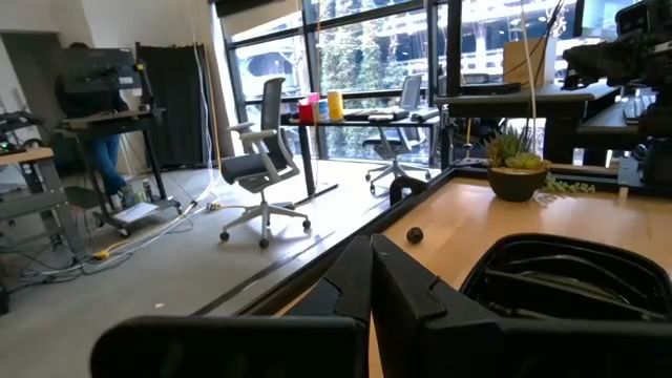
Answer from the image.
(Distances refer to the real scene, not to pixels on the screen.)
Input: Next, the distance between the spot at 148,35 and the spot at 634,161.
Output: approx. 452 centimeters
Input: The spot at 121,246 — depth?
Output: approx. 249 centimeters
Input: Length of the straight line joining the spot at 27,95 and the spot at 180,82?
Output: approx. 144 centimeters
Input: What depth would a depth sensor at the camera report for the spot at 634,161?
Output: approx. 69 centimeters
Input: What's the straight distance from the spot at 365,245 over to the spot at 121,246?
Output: approx. 291 centimeters
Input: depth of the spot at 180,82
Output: approx. 398 centimeters
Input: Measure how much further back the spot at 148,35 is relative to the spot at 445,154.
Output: approx. 150 centimeters
